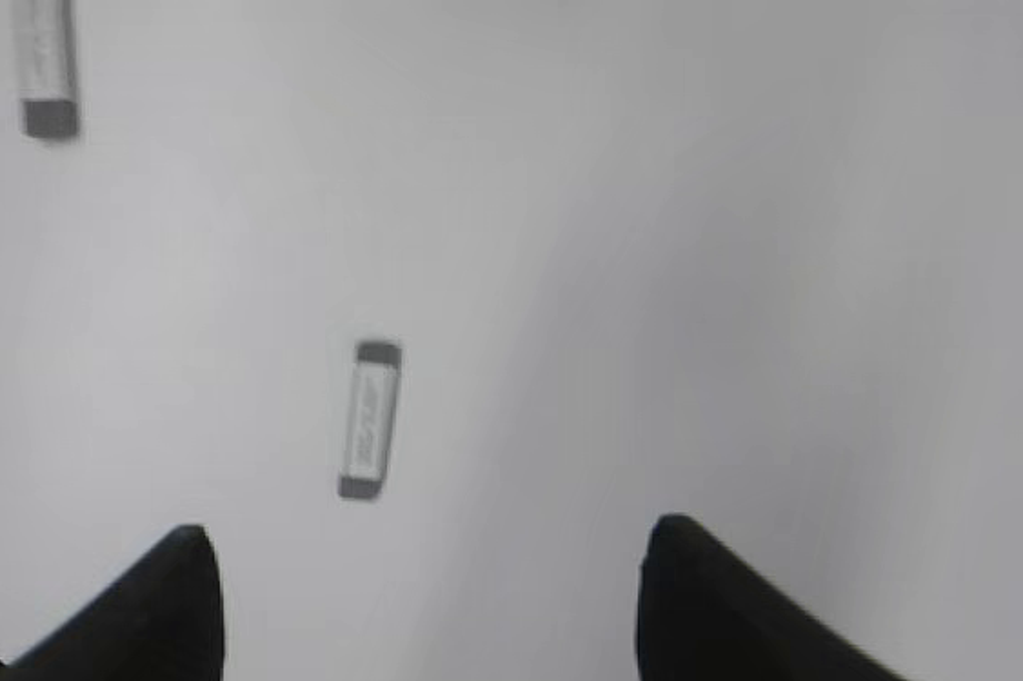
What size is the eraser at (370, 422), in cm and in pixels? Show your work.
True span ~ 6.3 cm
Endpoints: (360, 498), (381, 341)
Span in pixels = sqrt((381 - 360)**2 + (498 - 341)**2) = 158 px
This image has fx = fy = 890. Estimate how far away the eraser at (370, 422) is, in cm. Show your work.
Depth = focal length * true span / span in pixels = 890 * 6.3 / 158 = 35.5 cm
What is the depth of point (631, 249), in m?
0.340
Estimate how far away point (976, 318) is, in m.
0.351
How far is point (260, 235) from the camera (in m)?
0.332
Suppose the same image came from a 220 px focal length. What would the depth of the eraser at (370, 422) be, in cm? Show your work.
Depth = focal length * true span / span in pixels = 220 * 6.3 / 158 = 8.8 cm
